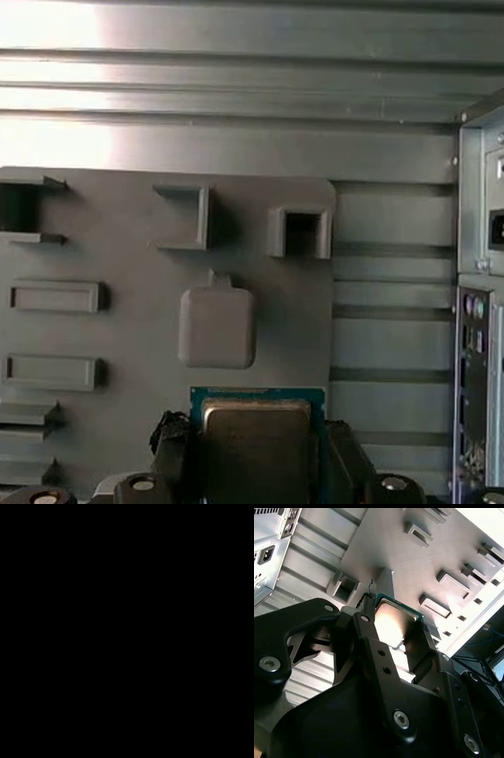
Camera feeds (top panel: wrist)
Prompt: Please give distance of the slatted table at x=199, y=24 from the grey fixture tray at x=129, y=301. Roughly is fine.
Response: Roughly 18 cm.

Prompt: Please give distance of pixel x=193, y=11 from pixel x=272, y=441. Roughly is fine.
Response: Roughly 29 cm.

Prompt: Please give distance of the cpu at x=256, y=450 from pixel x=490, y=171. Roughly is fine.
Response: Roughly 26 cm.

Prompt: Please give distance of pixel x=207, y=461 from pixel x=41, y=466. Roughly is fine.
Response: Roughly 23 cm.

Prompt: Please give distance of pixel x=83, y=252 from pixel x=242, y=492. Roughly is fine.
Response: Roughly 23 cm.

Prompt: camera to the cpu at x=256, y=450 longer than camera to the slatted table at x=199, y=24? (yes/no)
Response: No.

